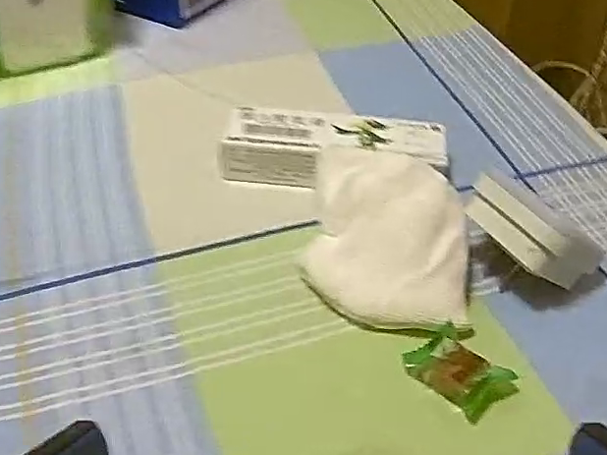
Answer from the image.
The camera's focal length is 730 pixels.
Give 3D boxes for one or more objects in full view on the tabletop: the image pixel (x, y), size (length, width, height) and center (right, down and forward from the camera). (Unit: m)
1. white cloth: [390, 251]; [0.083, 0.076, 0.049]; [0.041, 0.005, 0.356] m

